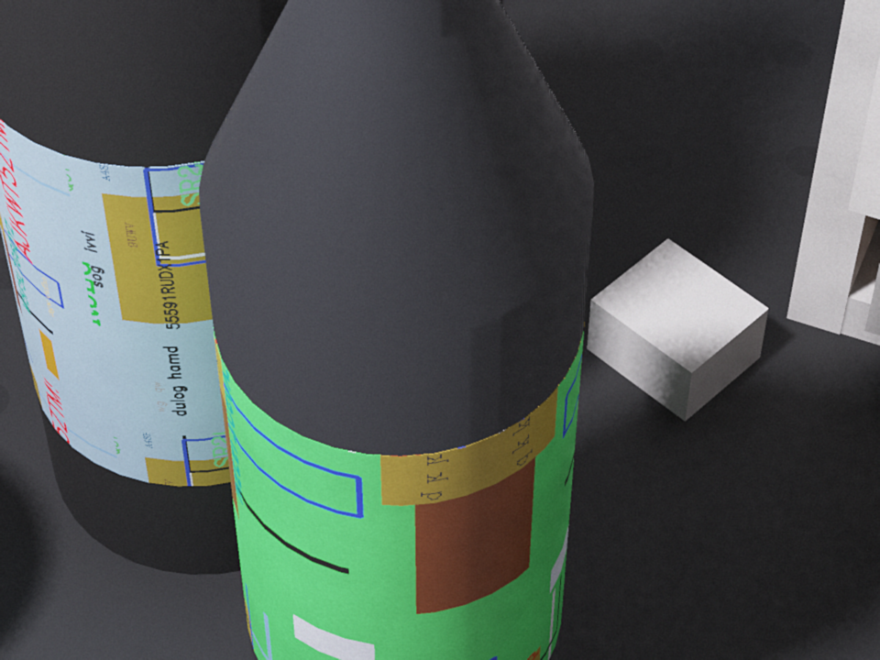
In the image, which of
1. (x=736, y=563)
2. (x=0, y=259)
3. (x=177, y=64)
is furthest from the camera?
(x=0, y=259)

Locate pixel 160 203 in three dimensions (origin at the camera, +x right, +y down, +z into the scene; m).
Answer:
(-0.060, -0.027, 0.490)

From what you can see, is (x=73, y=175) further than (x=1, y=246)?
No

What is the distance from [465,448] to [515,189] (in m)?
0.059

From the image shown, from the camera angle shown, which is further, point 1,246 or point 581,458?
point 1,246

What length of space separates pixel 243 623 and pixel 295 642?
88mm

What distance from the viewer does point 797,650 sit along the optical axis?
58.6 cm

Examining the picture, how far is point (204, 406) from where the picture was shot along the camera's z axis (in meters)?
0.545

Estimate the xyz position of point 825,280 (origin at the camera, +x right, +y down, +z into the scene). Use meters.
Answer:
(0.109, -0.014, 0.640)

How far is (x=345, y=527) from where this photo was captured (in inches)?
18.10

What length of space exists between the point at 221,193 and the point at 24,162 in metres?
0.089

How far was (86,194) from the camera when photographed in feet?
1.611

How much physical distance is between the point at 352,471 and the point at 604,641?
0.538ft

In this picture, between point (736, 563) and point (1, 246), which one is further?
point (1, 246)

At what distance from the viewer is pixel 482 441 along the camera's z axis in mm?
441

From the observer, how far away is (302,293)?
1.349 ft

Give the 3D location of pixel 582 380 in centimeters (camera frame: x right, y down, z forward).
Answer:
(4.0, 1.4, 64.3)

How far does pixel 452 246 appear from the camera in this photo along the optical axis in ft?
1.327

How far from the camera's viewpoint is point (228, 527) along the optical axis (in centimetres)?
58.5

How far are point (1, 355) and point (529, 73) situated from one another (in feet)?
0.925

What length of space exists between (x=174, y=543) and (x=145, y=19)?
183 mm

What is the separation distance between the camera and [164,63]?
459mm

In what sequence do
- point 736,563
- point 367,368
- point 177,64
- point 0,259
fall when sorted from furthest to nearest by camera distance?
1. point 0,259
2. point 736,563
3. point 177,64
4. point 367,368
